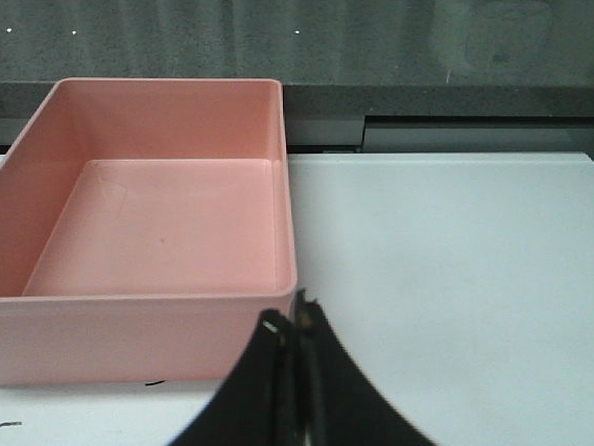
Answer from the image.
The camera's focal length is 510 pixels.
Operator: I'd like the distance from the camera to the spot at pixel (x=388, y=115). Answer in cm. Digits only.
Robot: 62
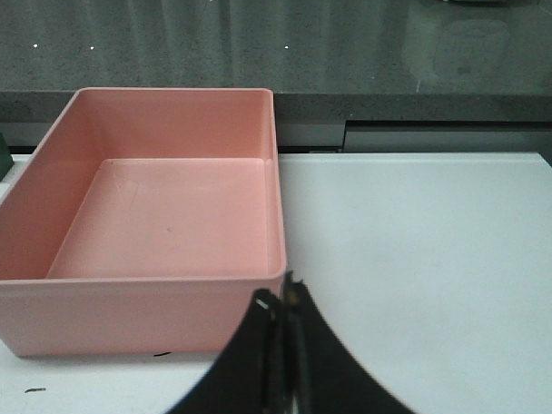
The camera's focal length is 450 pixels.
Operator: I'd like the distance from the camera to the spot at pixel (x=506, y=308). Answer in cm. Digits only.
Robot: 43
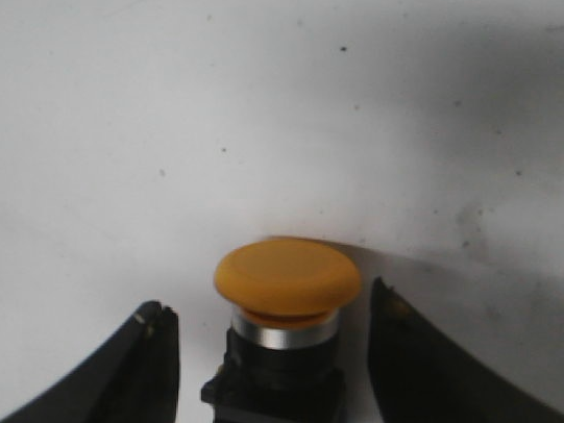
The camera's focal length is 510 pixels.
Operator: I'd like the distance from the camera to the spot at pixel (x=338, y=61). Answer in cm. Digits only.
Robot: 14
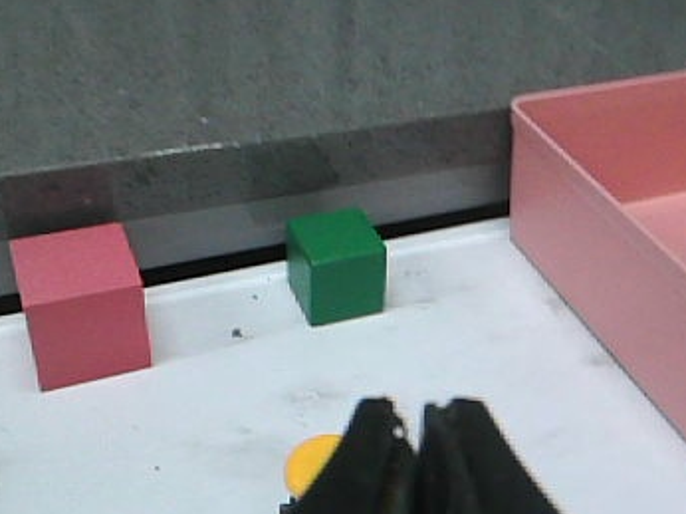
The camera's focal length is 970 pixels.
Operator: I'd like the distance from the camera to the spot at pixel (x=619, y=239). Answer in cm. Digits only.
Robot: 54
